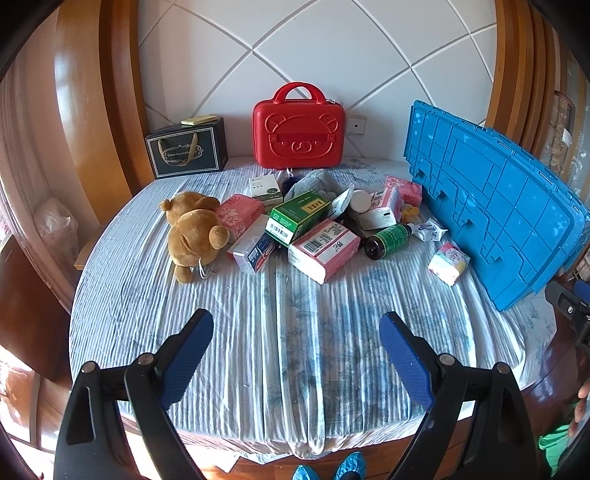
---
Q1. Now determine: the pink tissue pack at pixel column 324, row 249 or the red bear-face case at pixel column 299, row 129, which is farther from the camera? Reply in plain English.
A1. Looking at the pink tissue pack at pixel column 324, row 249 and the red bear-face case at pixel column 299, row 129, the one further back is the red bear-face case.

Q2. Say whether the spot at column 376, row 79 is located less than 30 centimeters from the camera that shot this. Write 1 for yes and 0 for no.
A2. 0

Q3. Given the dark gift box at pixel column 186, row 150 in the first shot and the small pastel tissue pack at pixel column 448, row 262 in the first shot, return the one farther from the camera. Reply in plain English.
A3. From the camera's viewpoint, the farther of the dark gift box at pixel column 186, row 150 in the first shot and the small pastel tissue pack at pixel column 448, row 262 in the first shot is the dark gift box.

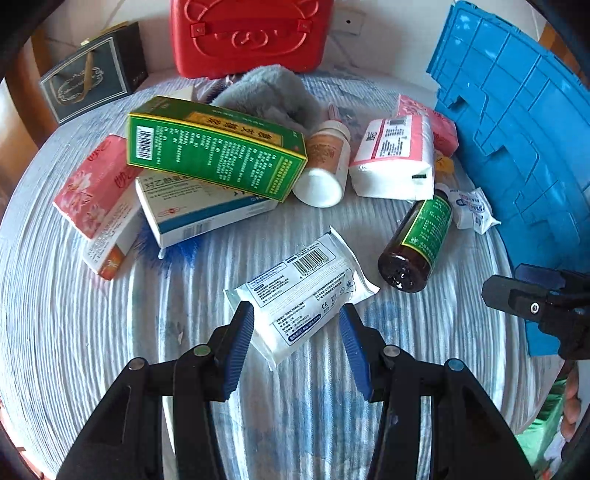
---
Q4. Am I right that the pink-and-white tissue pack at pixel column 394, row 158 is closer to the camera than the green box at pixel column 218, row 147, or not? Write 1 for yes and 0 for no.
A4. 0

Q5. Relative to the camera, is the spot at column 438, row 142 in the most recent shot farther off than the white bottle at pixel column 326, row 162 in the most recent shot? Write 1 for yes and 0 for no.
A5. 1

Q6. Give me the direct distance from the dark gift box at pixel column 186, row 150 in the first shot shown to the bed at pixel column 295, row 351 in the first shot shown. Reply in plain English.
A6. The segment joining the dark gift box at pixel column 186, row 150 in the first shot shown and the bed at pixel column 295, row 351 in the first shot shown has a length of 71.1 centimeters.

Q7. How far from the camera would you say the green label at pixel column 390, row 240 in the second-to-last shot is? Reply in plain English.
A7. The green label at pixel column 390, row 240 in the second-to-last shot appears at a camera distance of 41.6 centimeters.

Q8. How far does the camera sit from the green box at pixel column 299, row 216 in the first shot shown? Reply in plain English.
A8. The green box at pixel column 299, row 216 in the first shot shown sits 39.6 centimeters from the camera.

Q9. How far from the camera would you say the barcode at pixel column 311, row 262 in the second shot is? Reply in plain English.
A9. The distance from the camera to the barcode at pixel column 311, row 262 in the second shot is 17.7 centimeters.

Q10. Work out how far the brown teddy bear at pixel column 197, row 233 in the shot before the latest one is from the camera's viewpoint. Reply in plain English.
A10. In camera coordinates, the brown teddy bear at pixel column 197, row 233 in the shot before the latest one has a depth of 37.3 centimeters.

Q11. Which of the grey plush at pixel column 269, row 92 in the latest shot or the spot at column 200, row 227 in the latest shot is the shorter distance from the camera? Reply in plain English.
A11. Between the grey plush at pixel column 269, row 92 in the latest shot and the spot at column 200, row 227 in the latest shot, the one closer to the camera is the spot at column 200, row 227 in the latest shot.

